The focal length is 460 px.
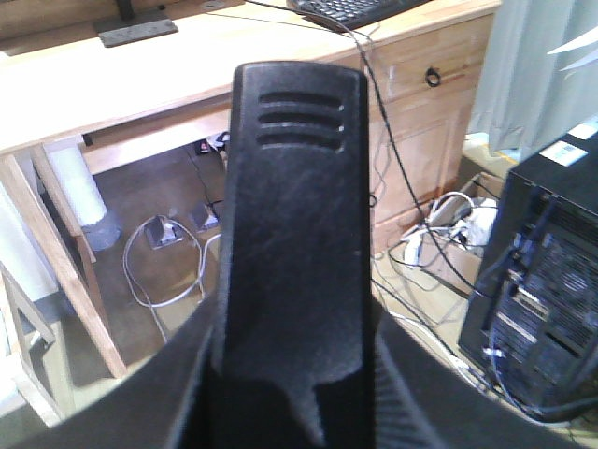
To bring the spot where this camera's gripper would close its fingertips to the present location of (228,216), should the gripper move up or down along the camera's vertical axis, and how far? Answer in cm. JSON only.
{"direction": "up", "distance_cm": 2.7}

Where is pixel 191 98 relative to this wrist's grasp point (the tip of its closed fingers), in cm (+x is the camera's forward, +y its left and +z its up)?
(70.5, 17.4, 21.7)

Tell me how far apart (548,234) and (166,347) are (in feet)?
2.874

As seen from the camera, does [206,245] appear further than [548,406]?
Yes

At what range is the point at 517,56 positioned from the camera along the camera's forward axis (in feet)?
5.107

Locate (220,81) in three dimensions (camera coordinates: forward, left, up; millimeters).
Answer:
(846, 124, 222)

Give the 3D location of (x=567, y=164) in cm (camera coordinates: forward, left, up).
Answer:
(83.4, -50.3, 7.0)

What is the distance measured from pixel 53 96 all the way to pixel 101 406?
885 millimetres

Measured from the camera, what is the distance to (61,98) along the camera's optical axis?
0.823 m

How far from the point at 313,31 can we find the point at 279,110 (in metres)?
0.974

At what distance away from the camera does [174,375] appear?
3.04 inches

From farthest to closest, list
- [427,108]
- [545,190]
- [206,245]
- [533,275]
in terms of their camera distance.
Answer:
[206,245]
[427,108]
[533,275]
[545,190]

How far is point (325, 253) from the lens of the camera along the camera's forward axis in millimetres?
92

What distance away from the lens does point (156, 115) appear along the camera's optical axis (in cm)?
84.5

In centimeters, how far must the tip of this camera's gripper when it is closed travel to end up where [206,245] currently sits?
143.2

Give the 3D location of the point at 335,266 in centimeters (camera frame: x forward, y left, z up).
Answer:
(9.2, -1.0, -1.3)

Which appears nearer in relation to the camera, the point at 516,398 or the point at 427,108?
the point at 516,398

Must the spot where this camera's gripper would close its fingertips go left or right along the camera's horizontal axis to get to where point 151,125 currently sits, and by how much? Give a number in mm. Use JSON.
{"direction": "left", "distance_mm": 247}

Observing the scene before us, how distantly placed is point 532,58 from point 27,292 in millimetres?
1683

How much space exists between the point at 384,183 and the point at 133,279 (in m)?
0.821

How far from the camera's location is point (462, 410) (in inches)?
2.79

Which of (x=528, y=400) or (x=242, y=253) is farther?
(x=528, y=400)

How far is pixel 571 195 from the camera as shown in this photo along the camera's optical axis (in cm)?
77.2

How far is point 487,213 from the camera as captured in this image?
4.351 feet

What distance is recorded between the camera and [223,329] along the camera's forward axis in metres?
0.087

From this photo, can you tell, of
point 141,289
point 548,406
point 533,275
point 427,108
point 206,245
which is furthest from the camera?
point 206,245

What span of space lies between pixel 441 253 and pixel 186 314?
73.2 cm
